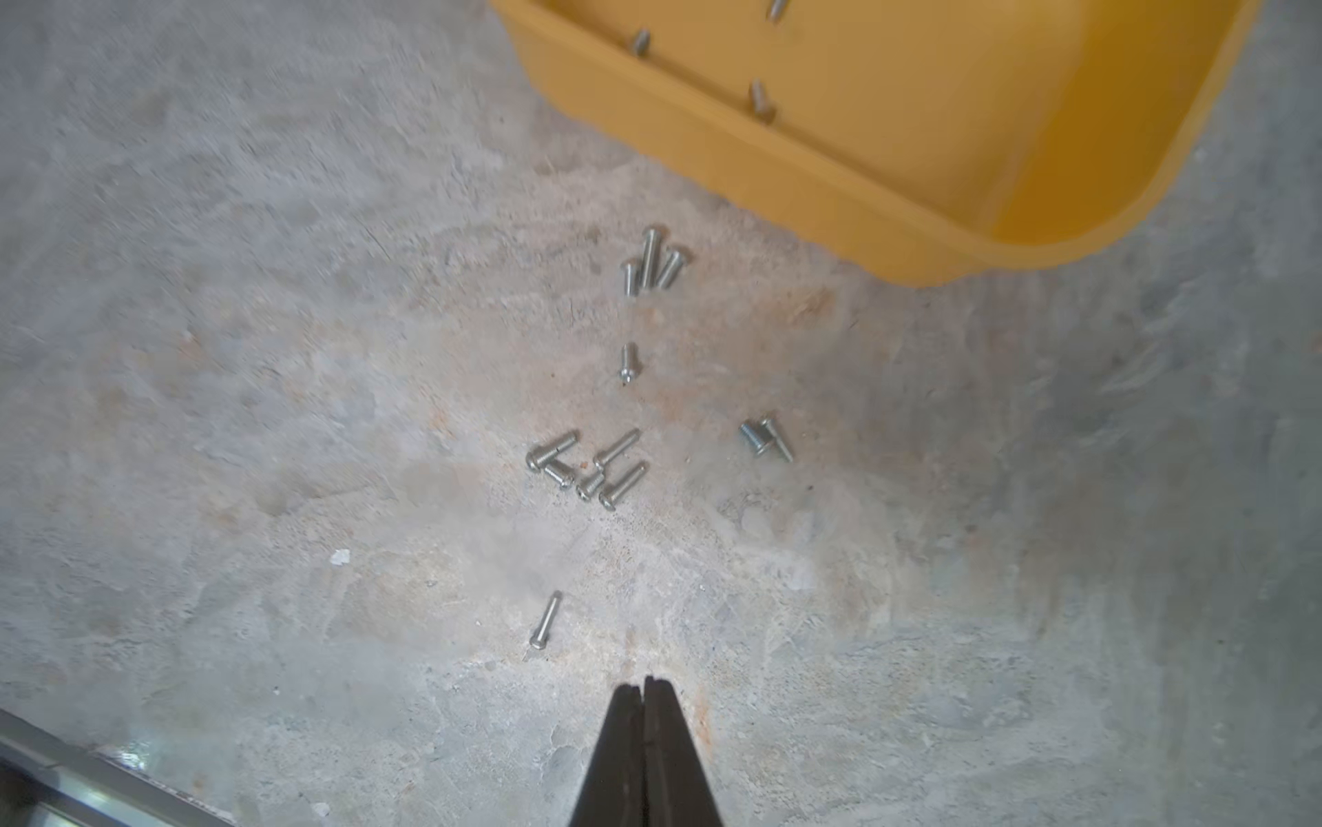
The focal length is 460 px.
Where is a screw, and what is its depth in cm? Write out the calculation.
Position in the image: (613, 492)
Endpoints: (603, 505), (640, 461)
Apparent span = sqrt((640 - 603)^2 + (505 - 461)^2) = 57 px
True span: about 2.5 cm
Depth = focal length * true span / apparent span = 460 * 2.5 / 57 = 20.2 cm
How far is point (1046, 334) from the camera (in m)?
0.20
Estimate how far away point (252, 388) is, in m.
0.21
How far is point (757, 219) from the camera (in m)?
0.20
